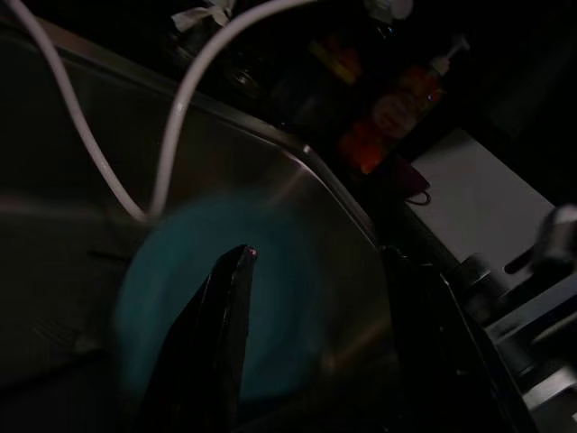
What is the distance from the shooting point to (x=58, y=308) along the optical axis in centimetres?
35.4

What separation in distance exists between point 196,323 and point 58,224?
396 mm

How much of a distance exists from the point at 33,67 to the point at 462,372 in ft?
1.20

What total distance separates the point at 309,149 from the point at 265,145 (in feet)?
0.33

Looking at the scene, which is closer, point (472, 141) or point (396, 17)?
point (396, 17)

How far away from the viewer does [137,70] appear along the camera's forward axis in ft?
1.19

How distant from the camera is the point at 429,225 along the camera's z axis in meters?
0.72

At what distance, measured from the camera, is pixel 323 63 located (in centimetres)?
54.3

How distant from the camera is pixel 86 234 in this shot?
414 mm

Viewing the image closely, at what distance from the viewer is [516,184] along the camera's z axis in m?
0.69

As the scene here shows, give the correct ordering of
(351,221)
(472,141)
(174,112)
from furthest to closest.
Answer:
1. (472,141)
2. (351,221)
3. (174,112)

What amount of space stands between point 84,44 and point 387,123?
0.45 metres

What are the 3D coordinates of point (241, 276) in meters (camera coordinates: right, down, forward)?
(-0.013, 0.015, 0.092)

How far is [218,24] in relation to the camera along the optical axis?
0.40m

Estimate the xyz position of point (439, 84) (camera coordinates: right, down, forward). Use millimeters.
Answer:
(241, -213, 597)

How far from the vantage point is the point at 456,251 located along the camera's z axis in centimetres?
68.9

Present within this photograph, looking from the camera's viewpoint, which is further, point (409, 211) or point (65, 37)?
point (409, 211)

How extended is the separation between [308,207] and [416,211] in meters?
0.27

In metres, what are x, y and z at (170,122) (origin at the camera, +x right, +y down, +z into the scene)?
(-0.093, -0.071, 0.281)

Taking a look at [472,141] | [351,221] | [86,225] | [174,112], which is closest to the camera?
[174,112]

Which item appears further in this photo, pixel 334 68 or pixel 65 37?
pixel 334 68

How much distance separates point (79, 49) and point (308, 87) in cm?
33.1

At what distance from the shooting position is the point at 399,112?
0.60m
